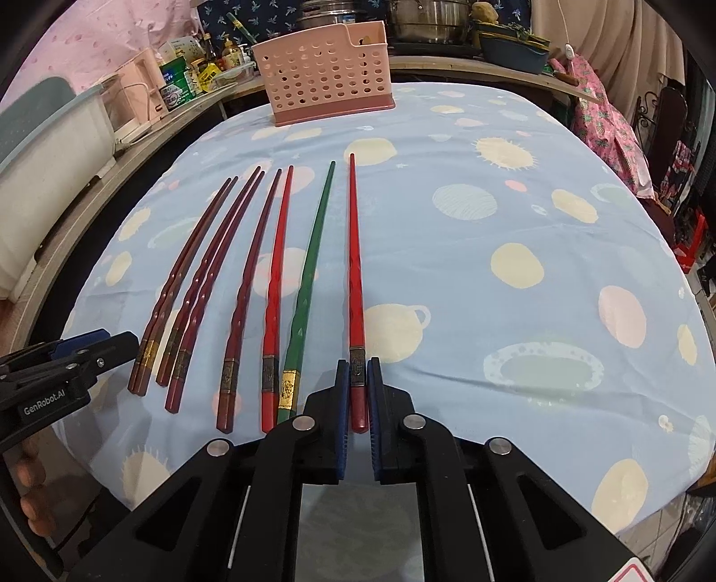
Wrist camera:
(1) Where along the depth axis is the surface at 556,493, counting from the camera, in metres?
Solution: 0.041
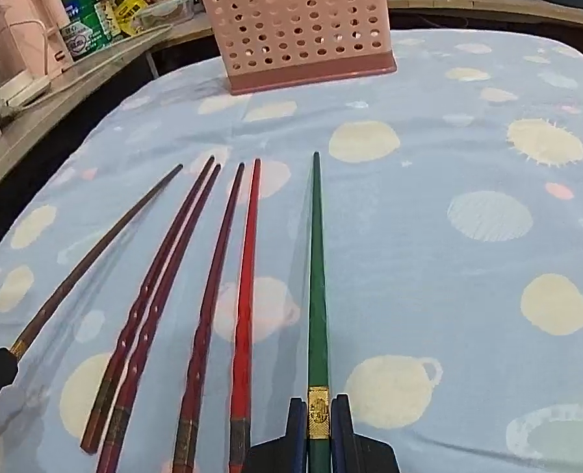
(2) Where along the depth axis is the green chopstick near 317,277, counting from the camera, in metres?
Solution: 0.184
